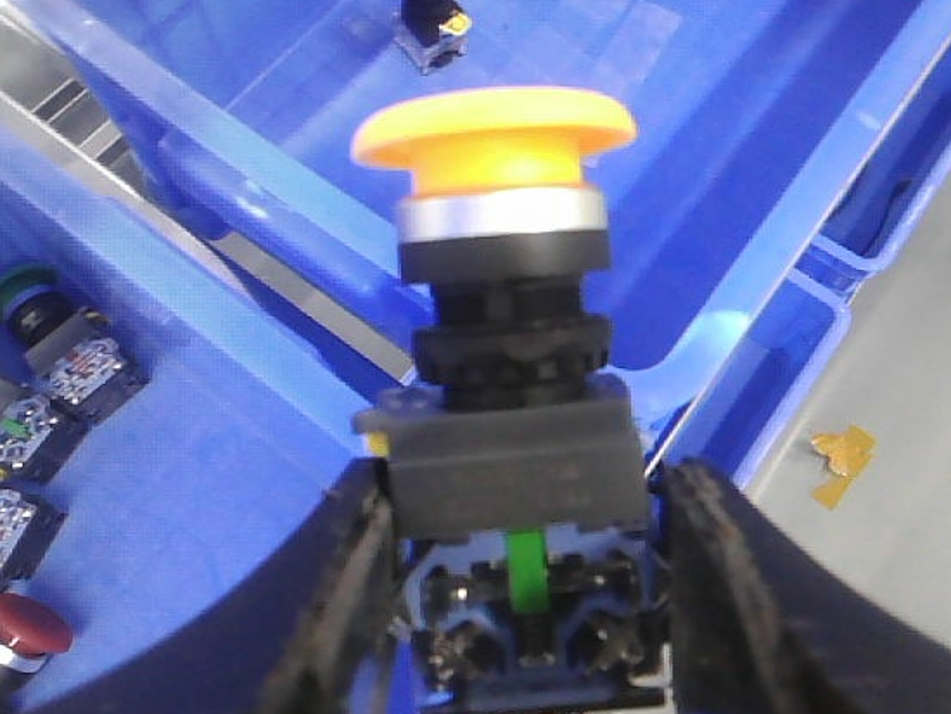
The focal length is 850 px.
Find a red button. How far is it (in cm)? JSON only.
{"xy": [26, 624], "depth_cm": 35.4}
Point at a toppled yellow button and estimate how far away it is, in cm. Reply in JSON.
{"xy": [848, 448], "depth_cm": 126.2}
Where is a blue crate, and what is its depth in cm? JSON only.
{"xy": [763, 63], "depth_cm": 53.7}
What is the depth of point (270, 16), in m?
0.500
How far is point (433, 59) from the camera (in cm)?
52.8
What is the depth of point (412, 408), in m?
0.117
